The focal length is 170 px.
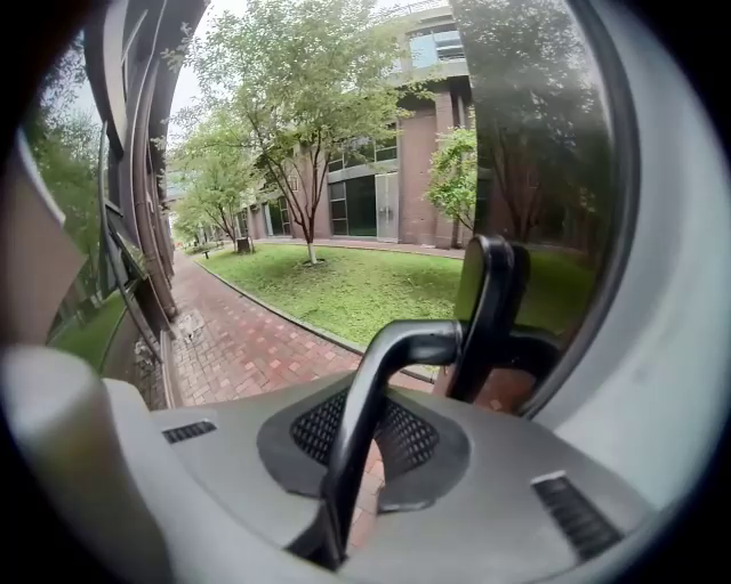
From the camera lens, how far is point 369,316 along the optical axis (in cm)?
207.1

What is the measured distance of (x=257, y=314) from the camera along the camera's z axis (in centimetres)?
229.7

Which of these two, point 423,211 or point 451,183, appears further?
point 423,211

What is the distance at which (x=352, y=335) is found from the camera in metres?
1.76

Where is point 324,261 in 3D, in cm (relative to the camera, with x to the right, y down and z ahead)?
(-110.5, -69.3, 436.8)

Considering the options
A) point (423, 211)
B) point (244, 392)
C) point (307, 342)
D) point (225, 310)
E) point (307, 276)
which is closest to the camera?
point (244, 392)

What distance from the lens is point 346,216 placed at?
7155 millimetres

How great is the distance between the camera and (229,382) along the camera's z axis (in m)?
1.20

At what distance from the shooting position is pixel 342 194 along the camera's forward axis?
6.84 meters

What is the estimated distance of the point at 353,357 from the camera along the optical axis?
1.52 metres

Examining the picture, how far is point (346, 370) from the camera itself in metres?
1.39

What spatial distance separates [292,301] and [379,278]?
1.55 m

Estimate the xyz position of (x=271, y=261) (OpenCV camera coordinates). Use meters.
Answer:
(-2.944, -0.813, 4.824)

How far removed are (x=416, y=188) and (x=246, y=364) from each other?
20.610ft

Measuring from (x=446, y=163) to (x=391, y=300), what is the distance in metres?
2.05

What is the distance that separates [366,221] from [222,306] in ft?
19.16

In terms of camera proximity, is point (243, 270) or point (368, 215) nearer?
point (243, 270)

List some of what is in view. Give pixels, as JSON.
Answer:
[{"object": "handle", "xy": [384, 375]}]
